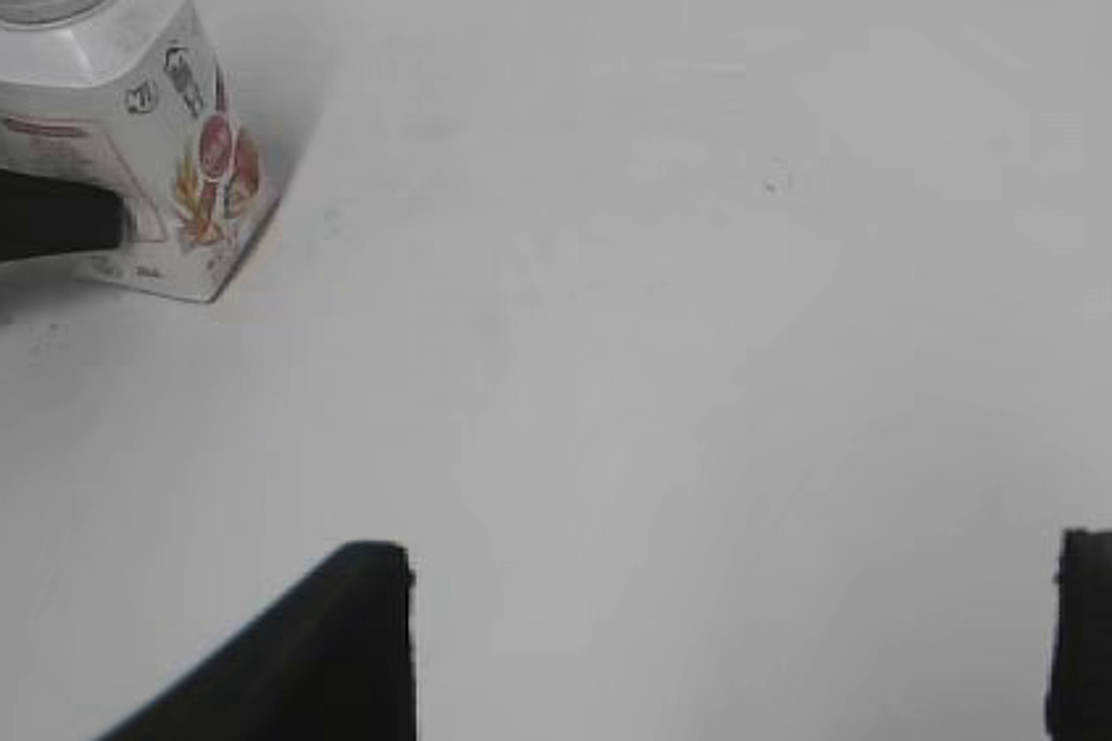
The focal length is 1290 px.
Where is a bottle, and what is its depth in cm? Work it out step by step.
Location: (135, 133)
Edges: (11, 162), (206, 41)
Apparent size = sqrt((206 - 11)**2 + (162 - 41)**2) = 229 px
Actual size ~ 6.9 cm
Distance from the camera = focal length * actual size / apparent size = 1290 * 6.9 / 229 = 38.9 cm
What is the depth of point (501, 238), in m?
0.465
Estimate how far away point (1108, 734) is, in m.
0.106
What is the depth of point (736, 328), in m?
0.444
